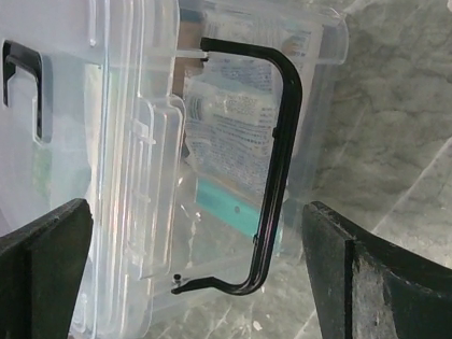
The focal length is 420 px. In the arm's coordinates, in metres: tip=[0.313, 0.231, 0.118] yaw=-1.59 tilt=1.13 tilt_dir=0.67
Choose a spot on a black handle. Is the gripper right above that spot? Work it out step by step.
Black handle: at (292, 95)
Where the gripper would land: (275, 192)
Offset right in the image ≈ 0.008 m
Offset up in the image ≈ 0.038 m
Image right, in the arm's axes = (cos(yaw), sin(yaw)) = (cos(-1.59), sin(-1.59)) = (-0.019, -1.000)
Image up, in the arm's axes = (-sin(yaw), cos(yaw)) = (1.000, -0.019)
Move = offset right * image right + offset up * image up = 0.008 * (-0.019, -1.000) + 0.038 * (1.000, -0.019) = (0.038, -0.009) m
Target = tip + move = (0.313, 0.231) + (0.038, -0.009) = (0.351, 0.222) m
Length of the move = sqrt(0.038^2 + (-0.009)^2) = 0.039 m
Lined up (within 0.02 m)? 0.039 >= 0.02, so no
